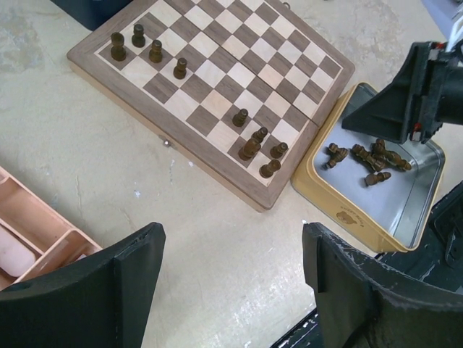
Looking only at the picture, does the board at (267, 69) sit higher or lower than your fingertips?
In the picture, the board at (267, 69) appears higher than the fingertips.
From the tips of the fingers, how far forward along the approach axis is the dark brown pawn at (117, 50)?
10.1 inches forward.
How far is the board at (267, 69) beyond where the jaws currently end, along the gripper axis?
12.4 inches.
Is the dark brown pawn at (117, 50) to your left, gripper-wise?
yes
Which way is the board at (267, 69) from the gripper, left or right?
My answer: right.
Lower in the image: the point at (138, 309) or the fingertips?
In the image, the point at (138, 309) appears lower than the fingertips.
